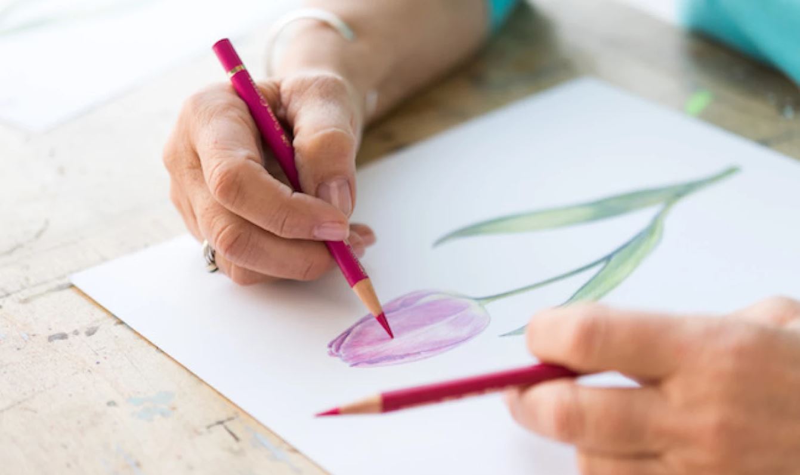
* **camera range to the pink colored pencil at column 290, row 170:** 56.4 cm
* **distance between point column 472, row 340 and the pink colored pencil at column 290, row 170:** 10.0 cm
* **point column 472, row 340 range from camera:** 54.5 cm
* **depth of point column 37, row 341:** 55.4 cm
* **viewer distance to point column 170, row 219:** 63.0 cm
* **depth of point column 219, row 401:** 52.2 cm
